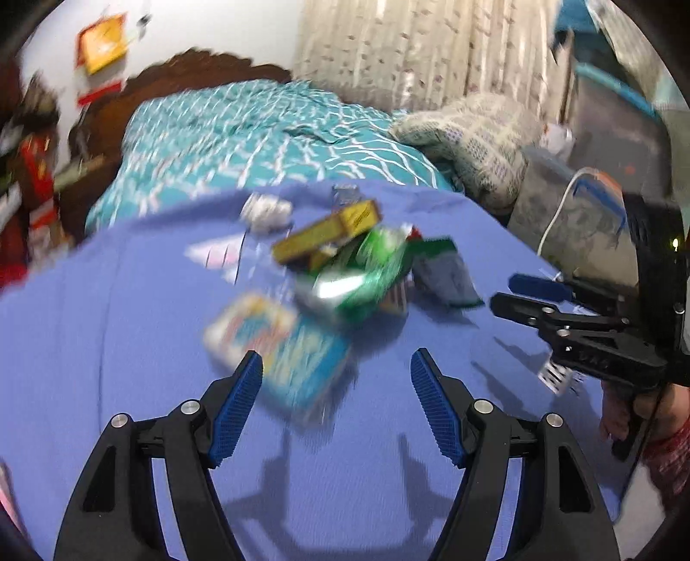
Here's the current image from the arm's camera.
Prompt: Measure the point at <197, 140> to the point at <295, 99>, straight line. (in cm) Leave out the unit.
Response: 97.8

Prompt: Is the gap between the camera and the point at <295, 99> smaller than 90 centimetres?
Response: no

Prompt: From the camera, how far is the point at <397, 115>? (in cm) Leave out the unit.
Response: 111.5

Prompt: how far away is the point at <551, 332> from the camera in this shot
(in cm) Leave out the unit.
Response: 11.4

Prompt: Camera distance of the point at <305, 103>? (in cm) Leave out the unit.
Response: 140.3

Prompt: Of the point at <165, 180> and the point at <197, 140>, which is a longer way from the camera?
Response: point at <197, 140>

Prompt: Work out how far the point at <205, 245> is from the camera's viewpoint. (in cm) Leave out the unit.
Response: 31.8

